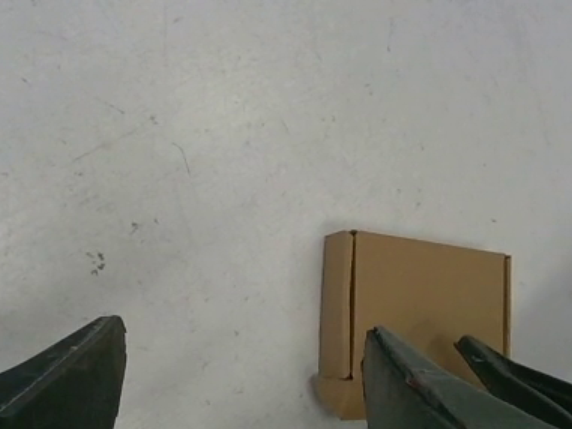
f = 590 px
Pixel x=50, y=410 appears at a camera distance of 0.095 m.
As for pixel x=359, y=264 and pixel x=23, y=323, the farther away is pixel x=359, y=264.
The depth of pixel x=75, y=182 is 0.286 m.
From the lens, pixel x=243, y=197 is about 0.331 m away.
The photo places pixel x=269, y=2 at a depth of 0.360 m.
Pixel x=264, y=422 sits 0.316 m from the camera.
